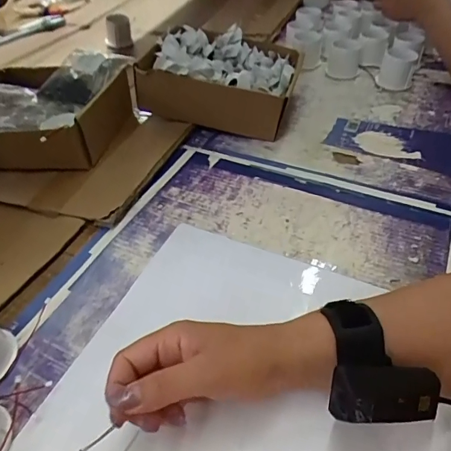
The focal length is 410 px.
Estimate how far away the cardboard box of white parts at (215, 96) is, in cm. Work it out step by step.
Opposite edges: (136, 62), (290, 97)
Real size ~ 23.6 cm
Size in pixels = sqrt((290 - 136)**2 + (97 - 62)**2) = 158 px
Depth = focal length * real size / size in pixels = 410 * 23.6 / 158 = 61.2 cm
